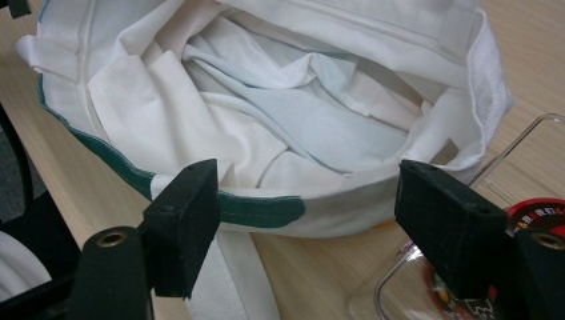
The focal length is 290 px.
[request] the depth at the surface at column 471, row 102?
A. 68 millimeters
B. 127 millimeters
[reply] B. 127 millimeters
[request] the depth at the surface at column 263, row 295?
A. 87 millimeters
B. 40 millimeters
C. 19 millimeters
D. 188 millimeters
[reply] D. 188 millimeters
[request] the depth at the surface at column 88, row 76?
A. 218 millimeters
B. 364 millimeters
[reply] A. 218 millimeters
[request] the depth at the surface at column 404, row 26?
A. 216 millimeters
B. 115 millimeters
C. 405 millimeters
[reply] A. 216 millimeters
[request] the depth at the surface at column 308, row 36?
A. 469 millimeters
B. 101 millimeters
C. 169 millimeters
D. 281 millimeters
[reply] D. 281 millimeters
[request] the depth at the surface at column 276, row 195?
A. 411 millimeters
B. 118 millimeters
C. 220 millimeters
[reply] B. 118 millimeters
